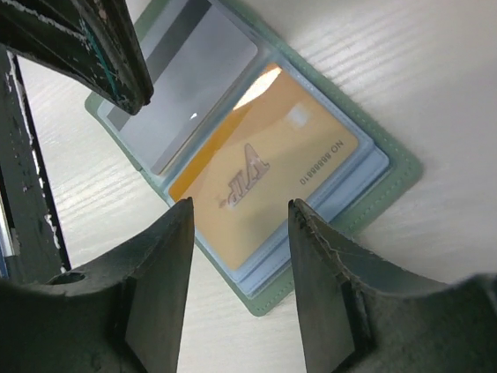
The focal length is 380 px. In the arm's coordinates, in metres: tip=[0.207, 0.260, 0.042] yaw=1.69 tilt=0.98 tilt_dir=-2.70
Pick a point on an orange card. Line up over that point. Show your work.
Orange card: at (269, 171)
Spot straight below the gripper: (265, 200)
Gap right in the picture: about 0.002 m
Gap up in the picture: about 0.013 m
Picture right, in the arm's axes = (cos(yaw), sin(yaw)) = (cos(1.69), sin(1.69)) = (-0.119, 0.993)
Picture up, in the arm's axes = (-sin(yaw), cos(yaw)) = (-0.993, -0.119)
Move = gap right * picture right + gap up * picture up = 0.002 * (-0.119, 0.993) + 0.013 * (-0.993, -0.119) = (-0.013, 0.000) m
Goal = tip + move = (0.207, 0.260) + (-0.013, 0.000) = (0.194, 0.260) m
Length of the move = sqrt((-0.013)^2 + 0.000^2) = 0.013 m
Already lined up (within 0.02 m)? 0.013 < 0.02, so yes
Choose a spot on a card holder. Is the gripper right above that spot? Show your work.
Card holder: at (313, 84)
Spot straight below the gripper: (265, 200)
Gap right in the picture: about 0.021 m
Gap up in the picture: about 0.051 m
Picture right, in the arm's axes = (cos(yaw), sin(yaw)) = (cos(1.69), sin(1.69)) = (-0.119, 0.993)
Picture up, in the arm's axes = (-sin(yaw), cos(yaw)) = (-0.993, -0.119)
Move = gap right * picture right + gap up * picture up = 0.021 * (-0.119, 0.993) + 0.051 * (-0.993, -0.119) = (-0.053, 0.015) m
Goal = tip + move = (0.207, 0.260) + (-0.053, 0.015) = (0.154, 0.275) m
Length of the move = sqrt((-0.053)^2 + 0.015^2) = 0.055 m
Lined up (within 0.02 m)? 0.055 >= 0.02, so no
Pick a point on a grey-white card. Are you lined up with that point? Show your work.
Grey-white card: at (194, 73)
Spot straight below the gripper: (265, 200)
Gap right in the picture: about -0.040 m
Gap up in the picture: about 0.062 m
Picture right, in the arm's axes = (cos(yaw), sin(yaw)) = (cos(1.69), sin(1.69)) = (-0.119, 0.993)
Picture up, in the arm's axes = (-sin(yaw), cos(yaw)) = (-0.993, -0.119)
Move = gap right * picture right + gap up * picture up = -0.040 * (-0.119, 0.993) + 0.062 * (-0.993, -0.119) = (-0.057, -0.047) m
Goal = tip + move = (0.207, 0.260) + (-0.057, -0.047) = (0.150, 0.213) m
Length of the move = sqrt((-0.057)^2 + (-0.047)^2) = 0.074 m
Lined up (within 0.02 m)? 0.074 >= 0.02, so no
